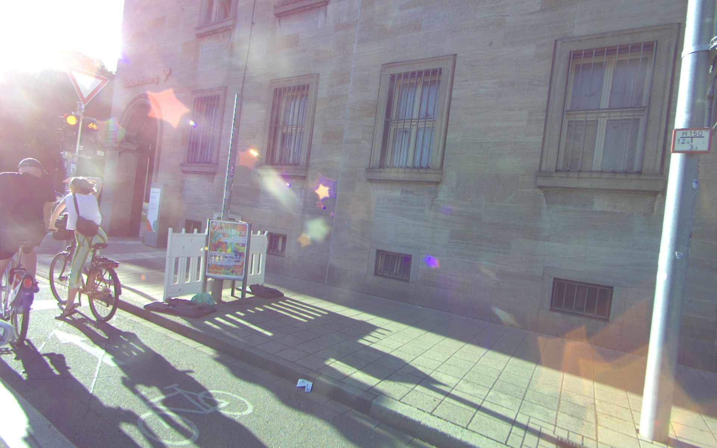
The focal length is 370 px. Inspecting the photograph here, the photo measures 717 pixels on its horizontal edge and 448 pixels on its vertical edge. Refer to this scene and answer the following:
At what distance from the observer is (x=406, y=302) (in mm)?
7341

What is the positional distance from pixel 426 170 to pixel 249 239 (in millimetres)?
3563

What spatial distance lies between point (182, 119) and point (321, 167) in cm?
589

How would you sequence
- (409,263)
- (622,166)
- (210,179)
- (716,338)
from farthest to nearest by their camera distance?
(210,179) → (409,263) → (622,166) → (716,338)

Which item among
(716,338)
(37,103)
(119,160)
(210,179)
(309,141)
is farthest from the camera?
(37,103)

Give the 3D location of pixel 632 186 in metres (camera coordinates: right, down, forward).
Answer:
(4.07, -0.68, 5.50)

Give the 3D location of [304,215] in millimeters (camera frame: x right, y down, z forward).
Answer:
(-1317, -434, 8802)

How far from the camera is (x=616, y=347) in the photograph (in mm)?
5536

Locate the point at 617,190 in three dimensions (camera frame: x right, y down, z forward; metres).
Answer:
(3.94, -0.64, 5.63)

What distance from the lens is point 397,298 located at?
7.46m

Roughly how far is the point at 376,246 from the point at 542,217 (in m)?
3.19

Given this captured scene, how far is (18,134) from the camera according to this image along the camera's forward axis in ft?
112

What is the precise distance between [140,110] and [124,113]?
22.7 inches

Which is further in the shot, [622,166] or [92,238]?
[622,166]

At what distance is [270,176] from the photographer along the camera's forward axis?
9.39m

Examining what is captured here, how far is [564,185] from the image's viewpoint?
596 cm

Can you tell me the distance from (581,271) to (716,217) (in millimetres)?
1760

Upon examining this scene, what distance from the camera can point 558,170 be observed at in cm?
628

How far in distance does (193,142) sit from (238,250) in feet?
23.1

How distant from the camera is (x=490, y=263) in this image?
6.56 meters

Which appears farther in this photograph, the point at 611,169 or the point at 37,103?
the point at 37,103

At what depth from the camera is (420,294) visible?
7.20 m

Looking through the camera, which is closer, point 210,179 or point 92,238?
point 92,238
